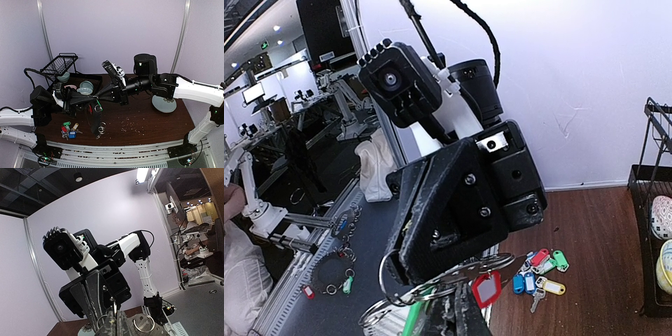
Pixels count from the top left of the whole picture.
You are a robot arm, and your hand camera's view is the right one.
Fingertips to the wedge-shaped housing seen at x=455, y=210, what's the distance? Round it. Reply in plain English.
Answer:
Around 5 centimeters, I'd say.
